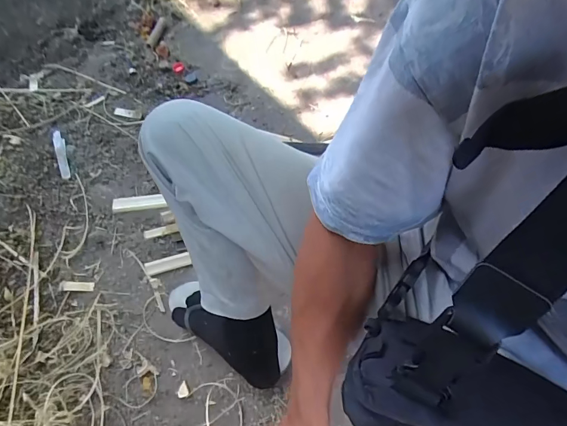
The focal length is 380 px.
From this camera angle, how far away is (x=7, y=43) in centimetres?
106.1

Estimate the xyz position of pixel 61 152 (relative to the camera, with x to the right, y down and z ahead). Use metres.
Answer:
(-0.551, -0.150, 0.899)

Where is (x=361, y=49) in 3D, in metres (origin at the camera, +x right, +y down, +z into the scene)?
(0.210, -0.445, 1.047)

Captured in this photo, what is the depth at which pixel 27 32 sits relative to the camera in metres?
1.08

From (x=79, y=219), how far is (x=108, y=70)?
49.2cm

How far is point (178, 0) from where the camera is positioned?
122.6cm

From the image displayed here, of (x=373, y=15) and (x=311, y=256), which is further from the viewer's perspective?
(x=373, y=15)

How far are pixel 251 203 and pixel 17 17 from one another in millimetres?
1133

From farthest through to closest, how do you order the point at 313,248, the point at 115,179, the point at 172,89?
the point at 172,89 → the point at 115,179 → the point at 313,248

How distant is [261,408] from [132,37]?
1.07 meters

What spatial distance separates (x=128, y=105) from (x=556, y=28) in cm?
99.1

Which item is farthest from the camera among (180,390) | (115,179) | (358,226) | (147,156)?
(115,179)

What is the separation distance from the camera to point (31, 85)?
39.73 inches

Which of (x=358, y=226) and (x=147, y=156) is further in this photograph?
(x=147, y=156)

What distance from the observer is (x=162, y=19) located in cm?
116.1

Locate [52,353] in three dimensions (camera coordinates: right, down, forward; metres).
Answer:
(-0.435, 0.265, 0.680)

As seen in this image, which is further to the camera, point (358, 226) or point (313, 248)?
point (313, 248)

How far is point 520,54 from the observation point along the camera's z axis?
17.8 centimetres

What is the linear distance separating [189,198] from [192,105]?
0.391ft

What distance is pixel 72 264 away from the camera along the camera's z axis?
2.552ft

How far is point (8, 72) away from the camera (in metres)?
1.04

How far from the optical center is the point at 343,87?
978 mm

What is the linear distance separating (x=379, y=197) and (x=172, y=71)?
936 millimetres
